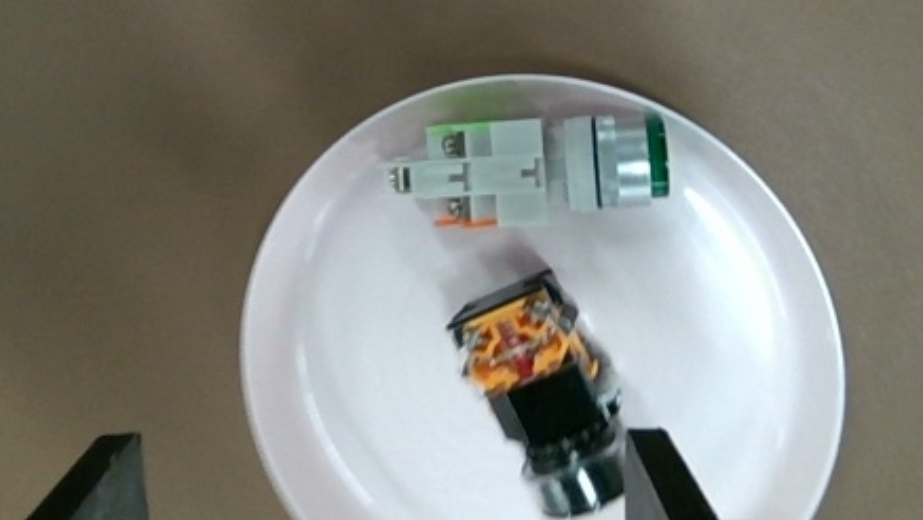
Query: Report the horizontal and vertical correction that brings the gripper in line with the white plate at [351, 449].
[a] left by 2 centimetres / up by 6 centimetres
[b] left by 2 centimetres / down by 6 centimetres
Result: b
Query: what sideways move puts the gripper in line with the orange switch at [537, 383]?
[a] right by 4 centimetres
[b] left by 4 centimetres
Result: a
